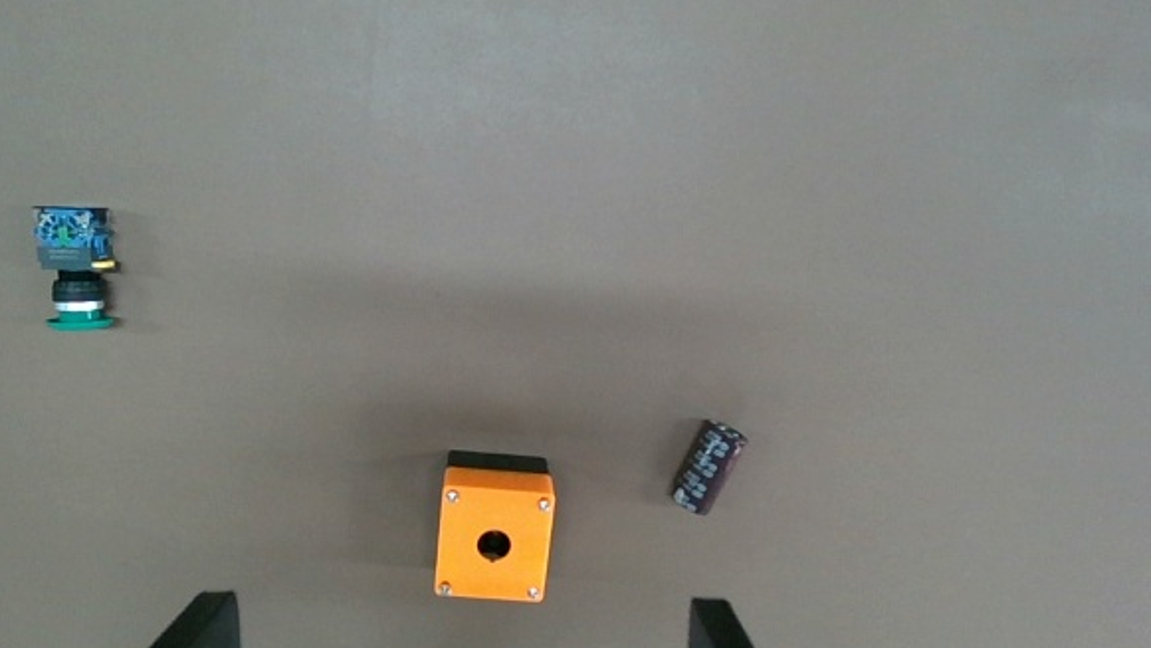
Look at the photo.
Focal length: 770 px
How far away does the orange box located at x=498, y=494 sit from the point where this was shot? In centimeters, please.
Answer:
Roughly 48.9 centimeters
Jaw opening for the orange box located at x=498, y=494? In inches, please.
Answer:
Roughly 2.8 inches
